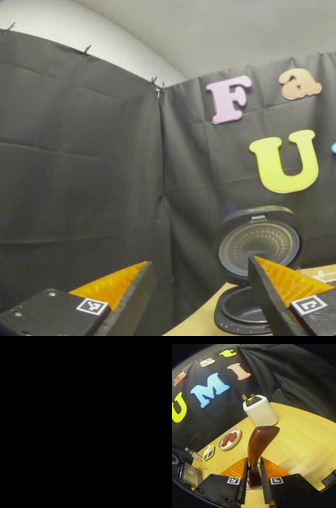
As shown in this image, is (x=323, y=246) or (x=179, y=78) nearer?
(x=323, y=246)

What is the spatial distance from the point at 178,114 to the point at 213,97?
0.274m

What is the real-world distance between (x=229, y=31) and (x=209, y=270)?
3055 millimetres

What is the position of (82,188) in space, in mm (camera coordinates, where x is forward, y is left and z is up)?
(803, 384, -103)

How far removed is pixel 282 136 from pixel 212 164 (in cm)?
42.7

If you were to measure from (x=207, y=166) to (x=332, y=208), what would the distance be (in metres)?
0.732

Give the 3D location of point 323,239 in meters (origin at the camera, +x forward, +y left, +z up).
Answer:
(0.656, -0.727, -0.416)

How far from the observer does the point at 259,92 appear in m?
1.013

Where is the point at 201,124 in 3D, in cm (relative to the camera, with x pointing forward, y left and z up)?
(117.1, -20.6, 31.0)

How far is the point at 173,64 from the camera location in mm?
2959

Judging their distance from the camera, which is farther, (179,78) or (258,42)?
(179,78)

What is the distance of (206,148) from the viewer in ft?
3.648

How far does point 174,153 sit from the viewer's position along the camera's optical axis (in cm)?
121.6

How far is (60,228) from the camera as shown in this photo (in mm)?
665

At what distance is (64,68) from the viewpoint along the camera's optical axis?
82.8 centimetres

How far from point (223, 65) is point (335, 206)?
3122 millimetres

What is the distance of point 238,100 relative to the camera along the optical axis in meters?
1.070

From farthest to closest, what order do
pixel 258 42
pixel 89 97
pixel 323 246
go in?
pixel 258 42, pixel 89 97, pixel 323 246

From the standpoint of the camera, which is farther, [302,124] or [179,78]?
[179,78]

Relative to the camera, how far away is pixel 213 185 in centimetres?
103.0

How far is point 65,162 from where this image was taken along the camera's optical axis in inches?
30.42

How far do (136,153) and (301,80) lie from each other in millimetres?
1143

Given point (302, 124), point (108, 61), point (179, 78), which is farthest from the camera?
point (179, 78)
